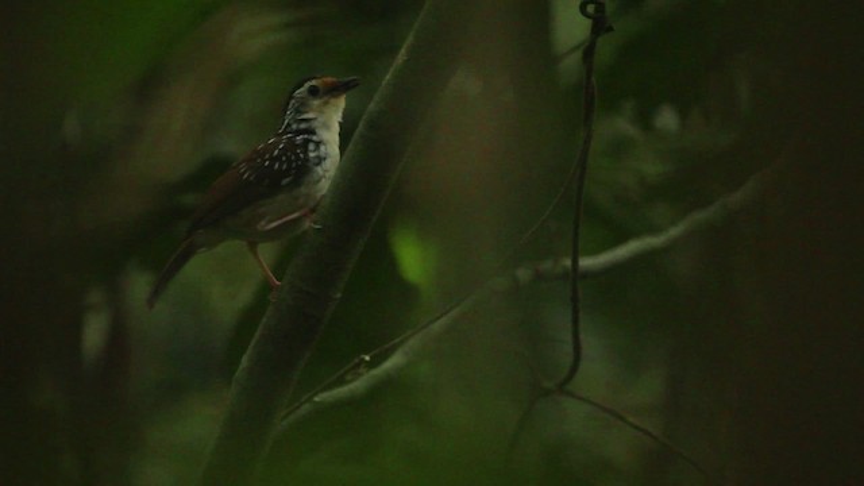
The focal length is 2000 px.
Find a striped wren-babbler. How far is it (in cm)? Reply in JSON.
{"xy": [272, 180], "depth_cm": 92.8}
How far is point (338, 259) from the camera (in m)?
0.85
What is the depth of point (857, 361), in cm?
47.5
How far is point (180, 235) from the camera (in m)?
0.94
